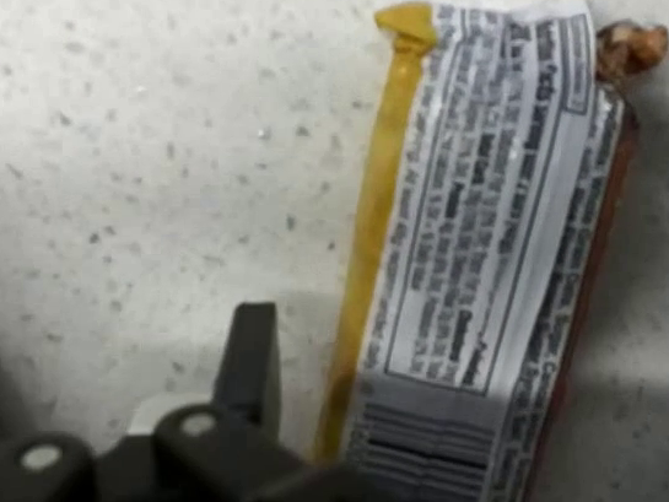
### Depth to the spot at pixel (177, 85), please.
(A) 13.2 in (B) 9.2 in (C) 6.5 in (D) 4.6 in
(C) 6.5 in

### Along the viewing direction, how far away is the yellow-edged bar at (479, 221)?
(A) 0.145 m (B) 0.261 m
(A) 0.145 m

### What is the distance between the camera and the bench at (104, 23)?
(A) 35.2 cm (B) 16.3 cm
(B) 16.3 cm

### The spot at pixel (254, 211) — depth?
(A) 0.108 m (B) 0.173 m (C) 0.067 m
(B) 0.173 m

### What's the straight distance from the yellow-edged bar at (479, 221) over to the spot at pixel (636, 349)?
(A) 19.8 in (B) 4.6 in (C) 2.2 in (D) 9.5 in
(C) 2.2 in

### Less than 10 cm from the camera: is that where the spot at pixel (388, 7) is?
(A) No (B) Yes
(A) No

